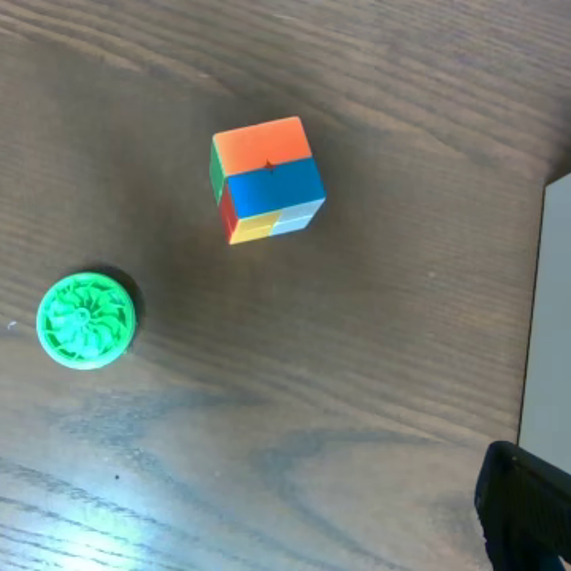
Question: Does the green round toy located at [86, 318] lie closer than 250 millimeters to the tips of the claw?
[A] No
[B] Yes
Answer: [B] Yes

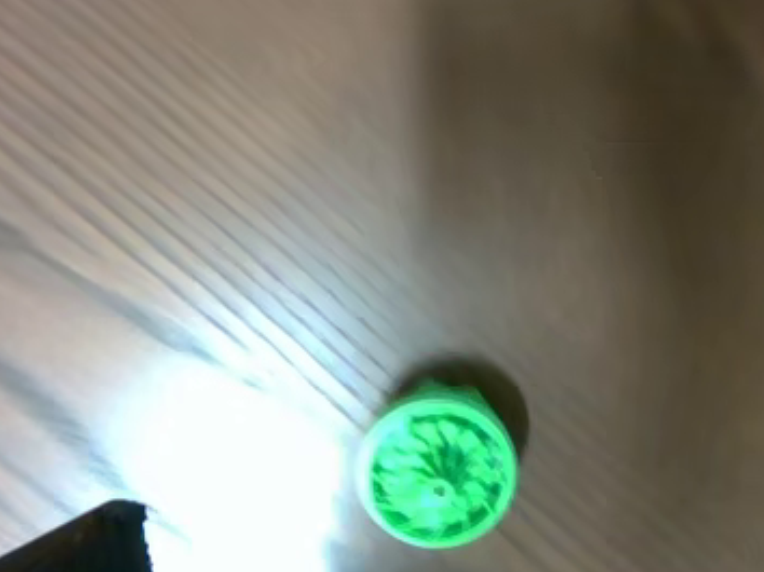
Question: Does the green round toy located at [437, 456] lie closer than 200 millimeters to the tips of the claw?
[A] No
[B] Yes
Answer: [B] Yes

